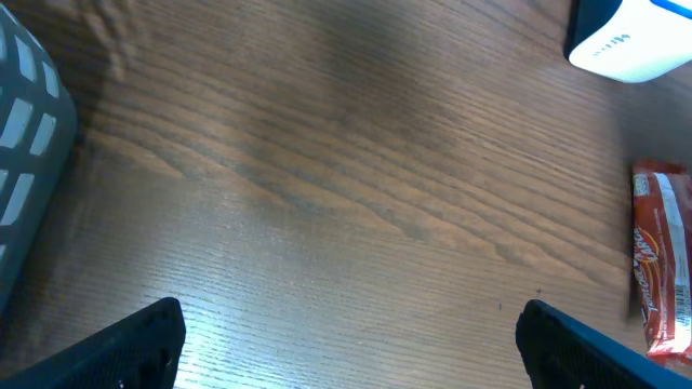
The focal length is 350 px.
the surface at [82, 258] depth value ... 219 mm
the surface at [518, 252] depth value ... 289 mm
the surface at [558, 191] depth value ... 302 mm
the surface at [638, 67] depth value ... 301 mm
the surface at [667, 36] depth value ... 268 mm
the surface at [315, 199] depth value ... 255 mm
